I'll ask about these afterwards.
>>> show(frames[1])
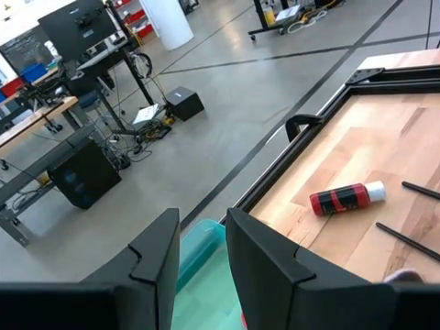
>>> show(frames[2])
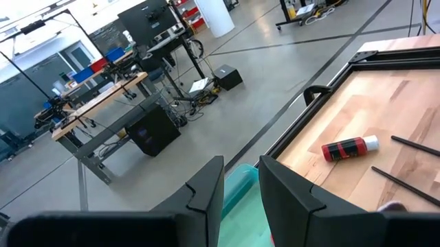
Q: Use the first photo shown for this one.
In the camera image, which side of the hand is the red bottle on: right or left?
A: right
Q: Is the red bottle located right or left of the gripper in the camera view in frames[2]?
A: right
